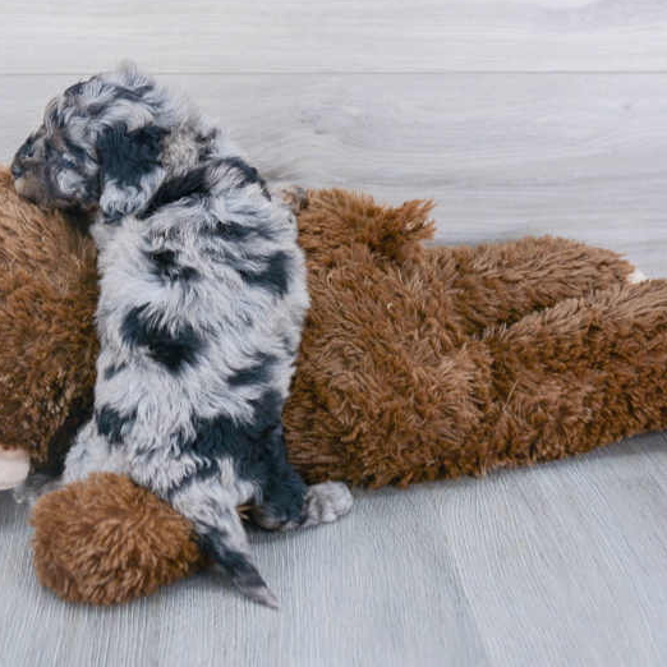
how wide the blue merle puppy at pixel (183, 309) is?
130 mm.

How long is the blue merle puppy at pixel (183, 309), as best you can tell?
341 mm.

